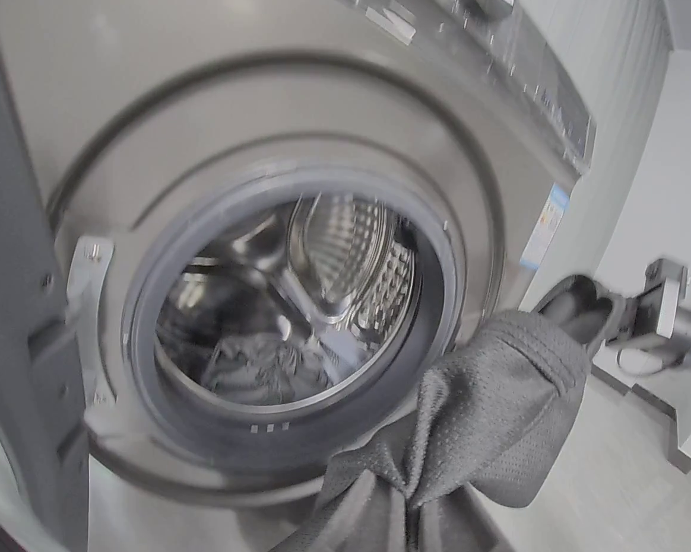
Looking through the camera, point (498,98) is about 228 millimetres away.
Between point (336,45) and point (205,487), the more distant from the lens is point (205,487).
In camera coordinates, point (138,388) has a depth of 212 millimetres.
Seen from the camera, point (377,77) lies at a depth of 193 millimetres.
Out of point (236,265) and point (623,148), the one further from the camera is point (623,148).
